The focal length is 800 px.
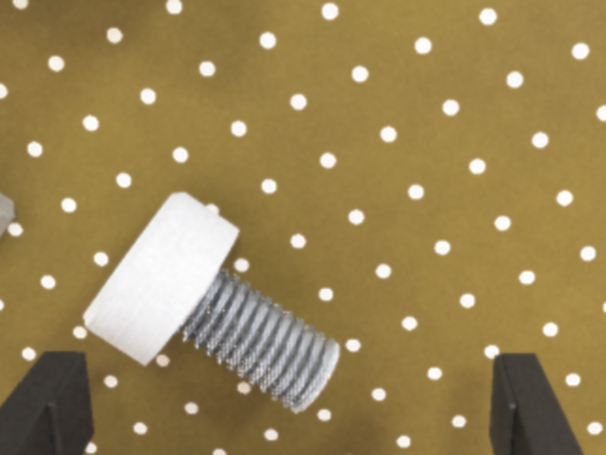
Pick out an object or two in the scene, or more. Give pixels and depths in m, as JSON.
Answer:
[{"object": "bolt", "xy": [218, 316], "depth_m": 0.152}]

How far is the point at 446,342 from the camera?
6.79 inches

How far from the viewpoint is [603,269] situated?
0.530ft

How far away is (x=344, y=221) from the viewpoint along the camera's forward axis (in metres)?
0.164

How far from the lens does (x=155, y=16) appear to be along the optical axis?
15.2cm

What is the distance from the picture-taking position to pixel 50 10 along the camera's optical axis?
15.4cm

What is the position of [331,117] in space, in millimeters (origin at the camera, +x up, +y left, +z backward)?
(21, -6, -156)

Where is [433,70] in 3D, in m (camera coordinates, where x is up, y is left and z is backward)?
(0.030, -0.025, -0.150)

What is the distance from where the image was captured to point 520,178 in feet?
0.512

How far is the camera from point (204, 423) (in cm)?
18.7

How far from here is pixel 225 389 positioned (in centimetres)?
18.3
